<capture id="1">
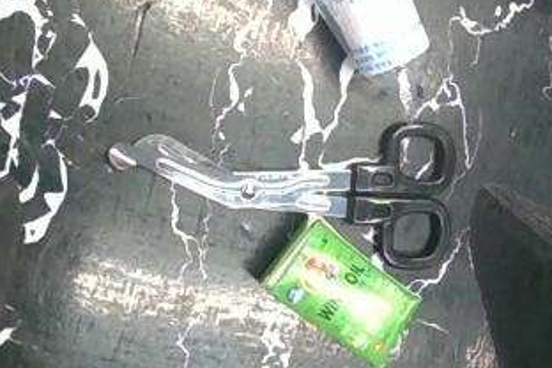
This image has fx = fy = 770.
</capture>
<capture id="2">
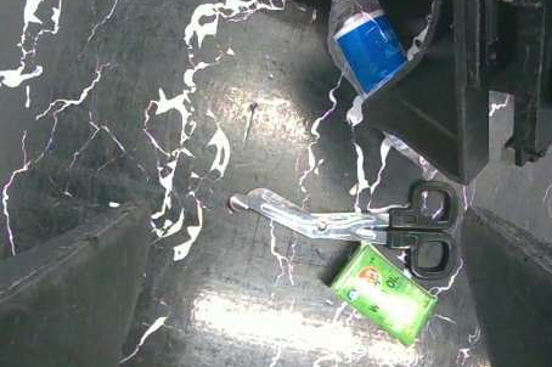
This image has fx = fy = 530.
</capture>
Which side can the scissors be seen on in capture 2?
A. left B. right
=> B
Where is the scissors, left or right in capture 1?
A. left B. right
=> B
